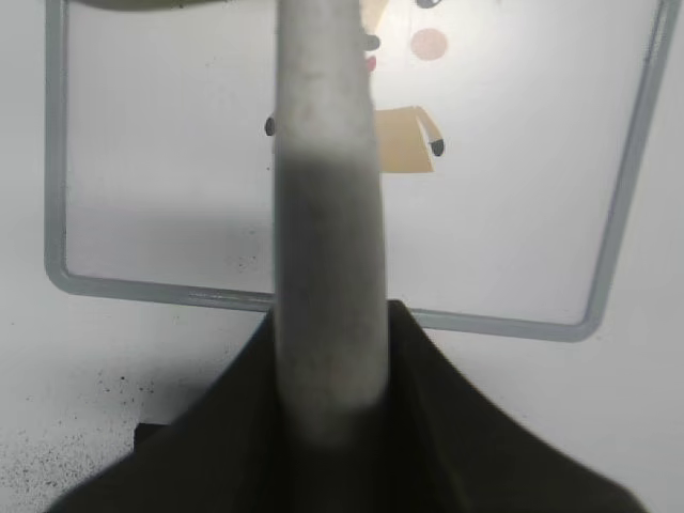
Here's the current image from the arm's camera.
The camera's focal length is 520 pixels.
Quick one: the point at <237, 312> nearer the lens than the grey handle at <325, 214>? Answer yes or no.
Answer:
No.
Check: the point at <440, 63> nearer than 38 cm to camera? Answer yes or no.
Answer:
Yes.
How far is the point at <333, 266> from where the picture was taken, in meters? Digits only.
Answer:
0.085
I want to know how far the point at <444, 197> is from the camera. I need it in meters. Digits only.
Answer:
0.200
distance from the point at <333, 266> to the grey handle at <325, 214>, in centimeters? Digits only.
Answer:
0.9
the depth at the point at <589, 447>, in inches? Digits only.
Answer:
9.0
